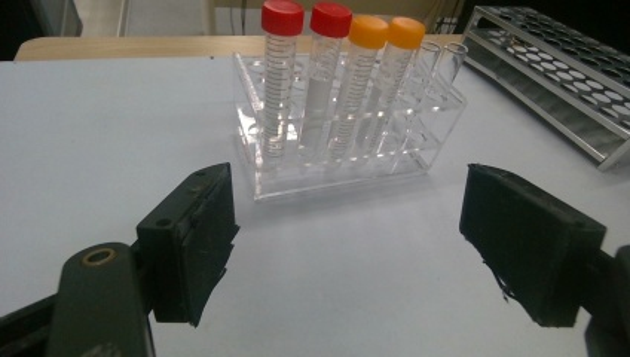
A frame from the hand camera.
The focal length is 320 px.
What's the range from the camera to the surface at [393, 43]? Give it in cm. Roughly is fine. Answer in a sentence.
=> I'd estimate 18 centimeters.
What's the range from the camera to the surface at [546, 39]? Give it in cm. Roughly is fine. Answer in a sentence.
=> I'd estimate 36 centimeters.
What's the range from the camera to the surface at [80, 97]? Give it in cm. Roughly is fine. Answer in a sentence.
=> I'd estimate 28 centimeters.
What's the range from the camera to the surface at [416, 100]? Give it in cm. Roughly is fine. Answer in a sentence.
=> I'd estimate 23 centimeters.
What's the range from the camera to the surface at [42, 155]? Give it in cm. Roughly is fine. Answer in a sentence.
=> I'd estimate 23 centimeters.
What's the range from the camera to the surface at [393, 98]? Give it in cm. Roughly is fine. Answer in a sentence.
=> I'd estimate 22 centimeters.
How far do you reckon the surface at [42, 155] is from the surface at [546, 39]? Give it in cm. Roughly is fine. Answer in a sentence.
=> They're about 50 centimeters apart.
